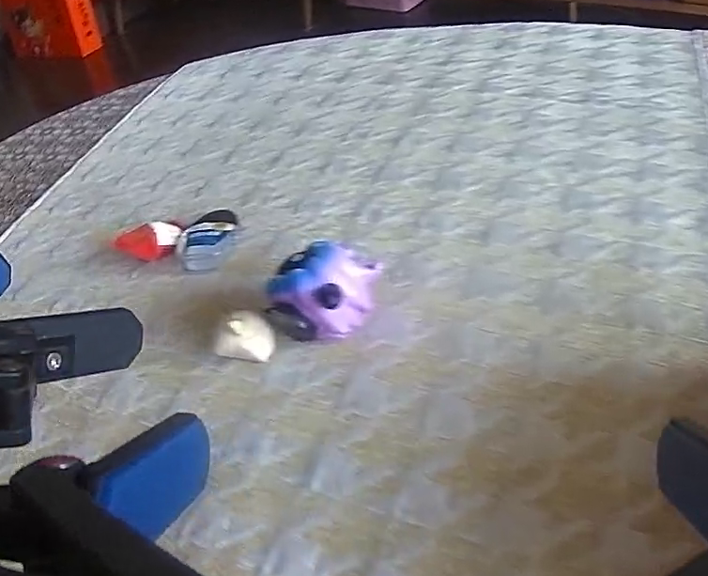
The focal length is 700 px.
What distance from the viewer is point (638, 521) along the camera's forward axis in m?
0.251

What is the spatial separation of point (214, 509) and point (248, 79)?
0.449m

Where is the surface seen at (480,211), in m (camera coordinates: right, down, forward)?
(0.077, -0.046, 0.421)

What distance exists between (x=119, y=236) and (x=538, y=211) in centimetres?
28.6

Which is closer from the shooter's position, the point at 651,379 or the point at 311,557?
the point at 311,557

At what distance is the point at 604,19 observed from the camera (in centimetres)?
157.5

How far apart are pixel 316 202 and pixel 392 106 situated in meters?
0.131

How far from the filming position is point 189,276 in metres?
0.425

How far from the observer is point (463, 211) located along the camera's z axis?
1.391 feet

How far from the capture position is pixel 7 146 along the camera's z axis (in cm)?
66.3

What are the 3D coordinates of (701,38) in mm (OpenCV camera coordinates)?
(317, -231, 560)

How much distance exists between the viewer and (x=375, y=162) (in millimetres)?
486

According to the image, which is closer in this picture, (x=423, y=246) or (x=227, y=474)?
(x=227, y=474)

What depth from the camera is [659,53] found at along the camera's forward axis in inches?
21.61

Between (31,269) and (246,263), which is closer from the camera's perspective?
(246,263)

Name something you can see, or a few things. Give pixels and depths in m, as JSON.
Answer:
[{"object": "purple toy", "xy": [325, 300], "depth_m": 0.324}]

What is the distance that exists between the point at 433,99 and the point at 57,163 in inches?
13.59

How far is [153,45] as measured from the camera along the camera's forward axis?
7.176 feet
